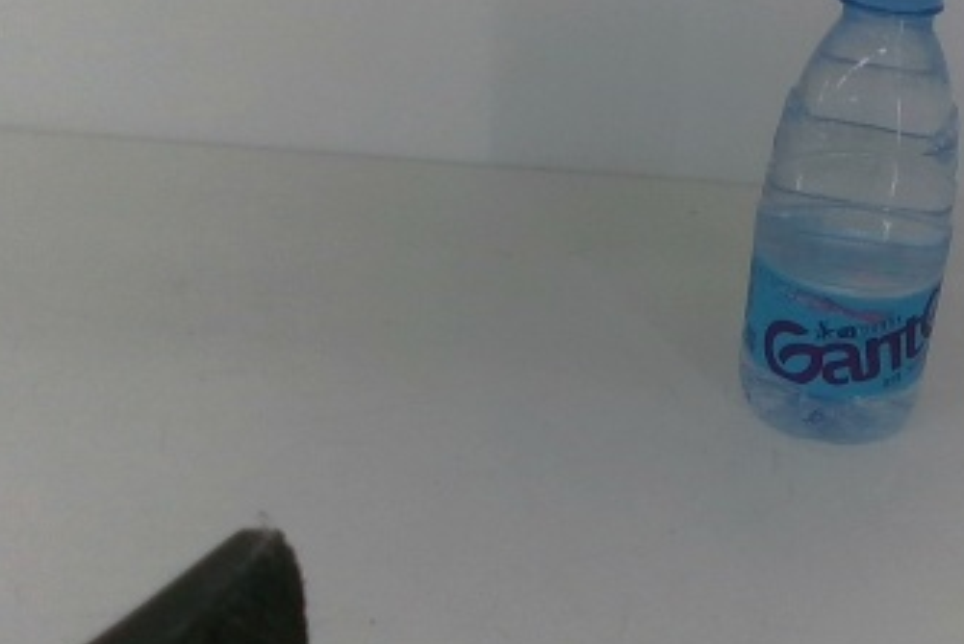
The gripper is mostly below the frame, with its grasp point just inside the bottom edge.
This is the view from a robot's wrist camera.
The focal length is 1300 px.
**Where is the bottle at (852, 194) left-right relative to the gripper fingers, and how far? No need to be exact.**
0.06 m to the right

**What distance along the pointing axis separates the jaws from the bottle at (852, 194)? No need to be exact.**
approx. 0.29 m

